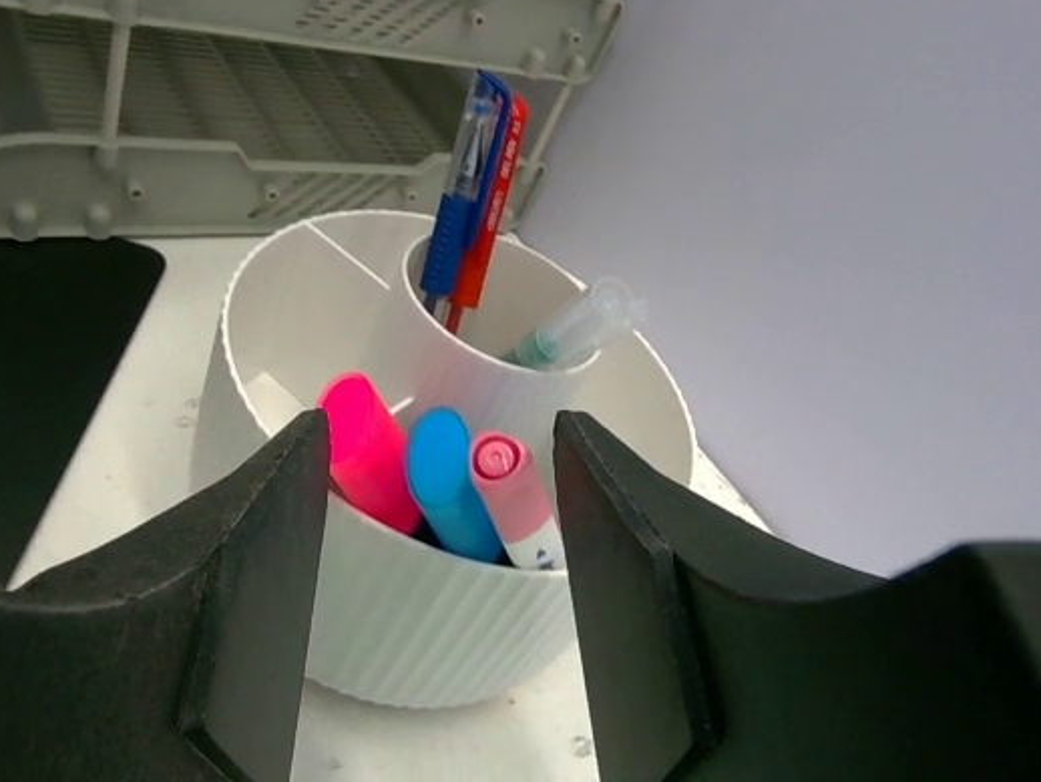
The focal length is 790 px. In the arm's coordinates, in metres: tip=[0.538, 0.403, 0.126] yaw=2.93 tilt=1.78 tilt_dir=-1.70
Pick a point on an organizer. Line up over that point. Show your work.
Organizer: pixel (421, 626)
Spot straight below the gripper: (374, 551)
Offset right in the picture ≈ 0.021 m
Offset up in the picture ≈ 0.003 m
Picture right, in the arm's axes = (cos(yaw), sin(yaw)) = (cos(2.93), sin(2.93)) = (-0.978, 0.210)
Picture up, in the arm's axes = (-sin(yaw), cos(yaw)) = (-0.210, -0.978)
Move = offset right × picture right + offset up × picture up = 0.021 × (-0.978, 0.210) + 0.003 × (-0.210, -0.978) = (-0.021, 0.001) m
Target = tip + move = (0.538, 0.403) + (-0.021, 0.001) = (0.517, 0.404) m
Length of the move = √((-0.021)² + 0.001²) = 0.021 m
Already lined up (within 0.02 m)? 0.021 ≥ 0.02, so no
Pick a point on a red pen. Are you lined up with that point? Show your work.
Red pen: pixel (477, 258)
Spot straight below the gripper: (374, 551)
Offset right in the picture ≈ 0.017 m
Offset up in the picture ≈ 0.089 m
Picture right, in the arm's axes = (cos(yaw), sin(yaw)) = (cos(2.93), sin(2.93)) = (-0.978, 0.210)
Picture up, in the arm's axes = (-sin(yaw), cos(yaw)) = (-0.210, -0.978)
Move = offset right × picture right + offset up × picture up = 0.017 × (-0.978, 0.210) + 0.089 × (-0.210, -0.978) = (-0.035, -0.083) m
Target = tip + move = (0.538, 0.403) + (-0.035, -0.083) = (0.503, 0.320) m
Length of the move = √((-0.035)² + (-0.083)²) = 0.090 m
Lined up (within 0.02 m)? 0.090 ≥ 0.02, so no
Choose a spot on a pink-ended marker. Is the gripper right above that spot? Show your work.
Pink-ended marker: pixel (366, 439)
Spot straight below the gripper: (374, 551)
Offset right in the picture ≈ -0.008 m
Offset up in the picture ≈ 0.018 m
Picture right, in the arm's axes = (cos(yaw), sin(yaw)) = (cos(2.93), sin(2.93)) = (-0.978, 0.210)
Picture up, in the arm's axes = (-sin(yaw), cos(yaw)) = (-0.210, -0.978)
Move = offset right × picture right + offset up × picture up = -0.008 × (-0.978, 0.210) + 0.018 × (-0.210, -0.978) = (0.004, -0.019) m
Target = tip + move = (0.538, 0.403) + (0.004, -0.019) = (0.542, 0.384) m
Length of the move = √(0.004² + (-0.019)²) = 0.019 m
Lined up (within 0.02 m)? 0.019 < 0.02, so yes
